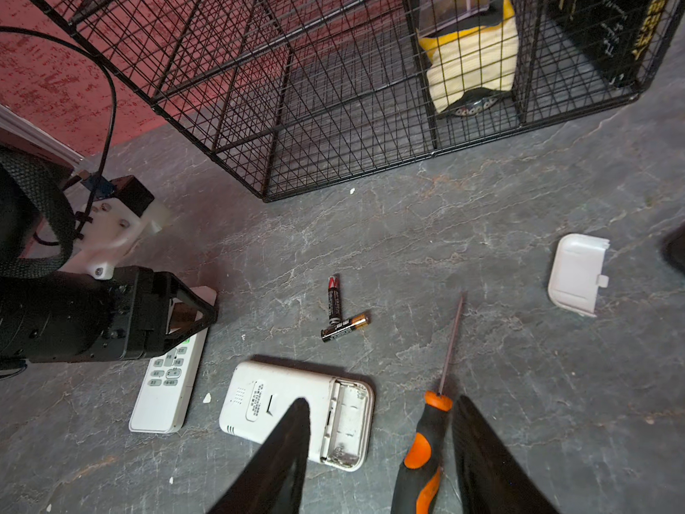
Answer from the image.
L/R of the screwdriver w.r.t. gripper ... right
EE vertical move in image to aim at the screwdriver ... down
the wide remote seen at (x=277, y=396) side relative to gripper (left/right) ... left
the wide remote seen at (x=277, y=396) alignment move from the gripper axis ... 3.1 inches to the left, 4.7 inches down
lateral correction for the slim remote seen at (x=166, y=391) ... left
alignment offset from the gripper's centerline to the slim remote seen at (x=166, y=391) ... 7.7 inches to the left, 5.8 inches down
